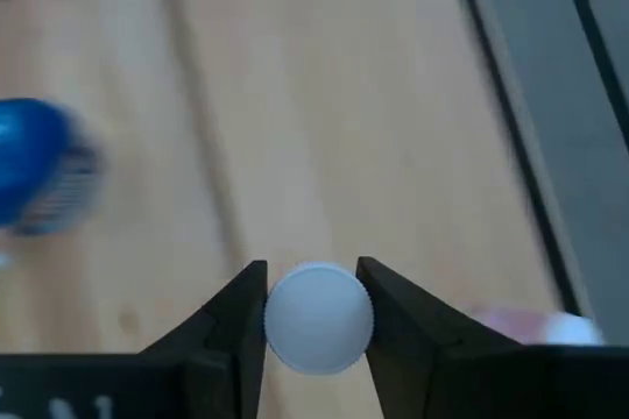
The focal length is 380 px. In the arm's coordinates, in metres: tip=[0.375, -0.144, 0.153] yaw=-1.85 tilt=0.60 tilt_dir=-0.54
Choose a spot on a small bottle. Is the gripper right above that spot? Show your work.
Small bottle: pixel (317, 317)
Spot straight below the gripper: (305, 275)
Gap right in the image ≈ -0.002 m
Gap up in the image ≈ -0.010 m
Image right, in the arm's axes = (cos(yaw), sin(yaw)) = (cos(-1.85), sin(-1.85)) = (-0.276, -0.961)
Image up, in the arm's axes = (-sin(yaw), cos(yaw)) = (0.961, -0.276)
Move = gap right × image right + gap up × image up = -0.002 × (-0.276, -0.961) + (-0.010) × (0.961, -0.276) = (-0.009, 0.005) m
Target = tip + move = (0.375, -0.144) + (-0.009, 0.005) = (0.366, -0.139) m
Distance to move = √((-0.009)² + 0.005²) = 0.010 m
Lined up (within 0.02 m)? 0.010 < 0.02, so yes
